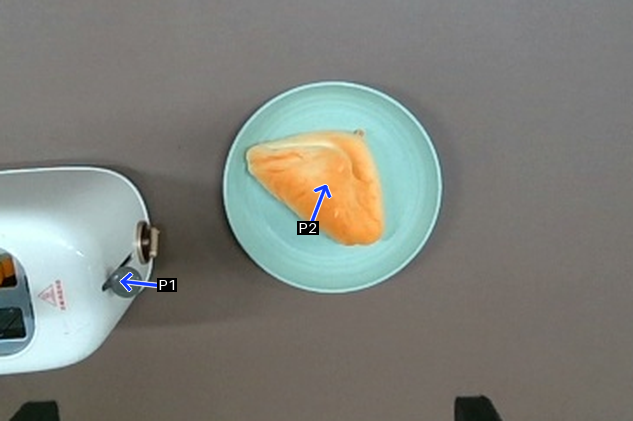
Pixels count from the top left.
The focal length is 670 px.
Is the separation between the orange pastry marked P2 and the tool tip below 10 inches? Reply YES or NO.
NO.
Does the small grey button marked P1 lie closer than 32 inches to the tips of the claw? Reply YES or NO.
YES.
